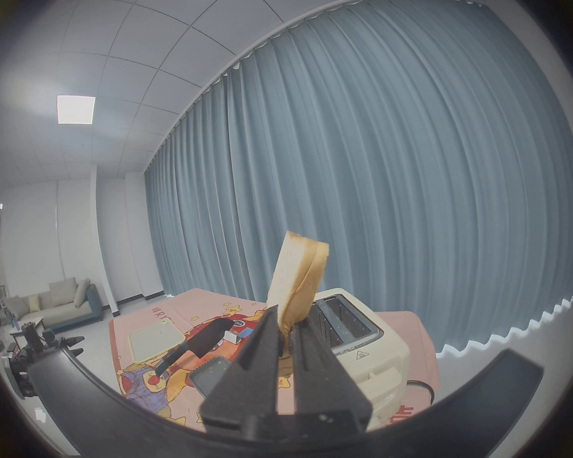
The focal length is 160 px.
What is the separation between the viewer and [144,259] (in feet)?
9.191

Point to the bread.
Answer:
(296, 280)

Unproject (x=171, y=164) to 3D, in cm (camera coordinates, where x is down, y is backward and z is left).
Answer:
(-98.0, -201.6, 175.1)

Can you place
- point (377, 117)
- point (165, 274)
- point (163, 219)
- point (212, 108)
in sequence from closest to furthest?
point (377, 117), point (212, 108), point (163, 219), point (165, 274)

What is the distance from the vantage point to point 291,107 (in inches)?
38.16

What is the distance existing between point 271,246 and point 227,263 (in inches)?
23.80

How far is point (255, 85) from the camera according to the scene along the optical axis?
1.093 metres

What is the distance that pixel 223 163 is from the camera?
1369mm

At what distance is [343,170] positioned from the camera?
0.882 meters

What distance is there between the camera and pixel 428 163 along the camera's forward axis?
64.9cm

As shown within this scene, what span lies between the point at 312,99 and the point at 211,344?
1.364m

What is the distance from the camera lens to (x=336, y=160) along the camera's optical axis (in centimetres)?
88.8

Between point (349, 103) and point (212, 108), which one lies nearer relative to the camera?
point (349, 103)

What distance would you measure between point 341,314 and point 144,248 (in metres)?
4.143

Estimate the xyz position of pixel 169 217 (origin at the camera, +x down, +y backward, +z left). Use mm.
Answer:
(-172, -2193, 1851)

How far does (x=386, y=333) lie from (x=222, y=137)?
1.704m

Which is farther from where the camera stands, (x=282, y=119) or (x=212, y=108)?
(x=212, y=108)

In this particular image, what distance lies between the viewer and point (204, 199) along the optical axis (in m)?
1.617
